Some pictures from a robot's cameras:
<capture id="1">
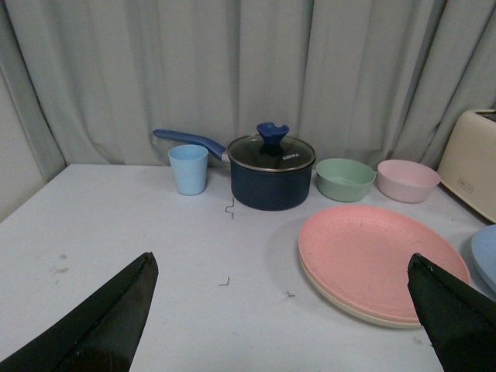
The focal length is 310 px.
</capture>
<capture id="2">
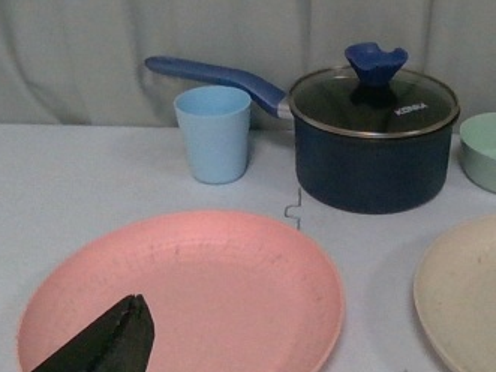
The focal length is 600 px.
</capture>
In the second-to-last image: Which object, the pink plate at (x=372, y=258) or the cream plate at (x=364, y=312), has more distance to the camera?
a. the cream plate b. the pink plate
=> b
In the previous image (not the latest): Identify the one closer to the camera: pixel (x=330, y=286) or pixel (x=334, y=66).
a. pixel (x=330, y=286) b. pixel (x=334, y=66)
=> a
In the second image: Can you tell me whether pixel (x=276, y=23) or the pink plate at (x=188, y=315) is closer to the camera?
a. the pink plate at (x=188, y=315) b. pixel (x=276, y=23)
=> a
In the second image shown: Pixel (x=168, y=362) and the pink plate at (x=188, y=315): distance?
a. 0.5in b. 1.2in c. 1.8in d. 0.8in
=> c
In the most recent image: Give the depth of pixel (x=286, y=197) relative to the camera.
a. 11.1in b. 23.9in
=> b
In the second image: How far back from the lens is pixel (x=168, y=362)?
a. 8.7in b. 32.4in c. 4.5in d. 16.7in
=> d
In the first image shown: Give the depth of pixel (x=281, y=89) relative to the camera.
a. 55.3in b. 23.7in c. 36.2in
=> b
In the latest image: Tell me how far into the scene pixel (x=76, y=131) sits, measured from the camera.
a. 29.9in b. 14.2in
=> a
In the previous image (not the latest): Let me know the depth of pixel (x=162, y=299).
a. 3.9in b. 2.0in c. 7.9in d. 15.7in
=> d
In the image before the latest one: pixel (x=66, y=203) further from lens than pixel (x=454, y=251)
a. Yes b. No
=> a
